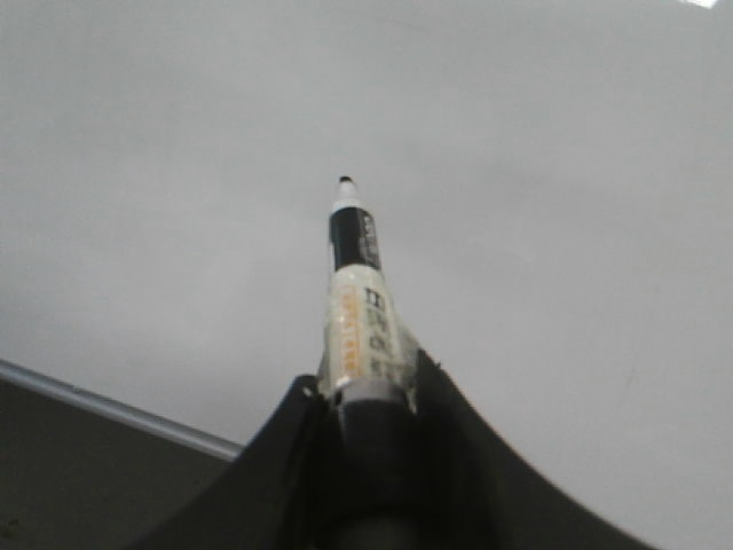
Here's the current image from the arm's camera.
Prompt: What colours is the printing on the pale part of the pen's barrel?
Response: orange and black

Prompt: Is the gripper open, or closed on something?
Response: closed on a marker

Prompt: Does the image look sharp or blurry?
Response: blurry

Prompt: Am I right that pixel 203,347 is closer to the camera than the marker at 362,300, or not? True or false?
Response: False

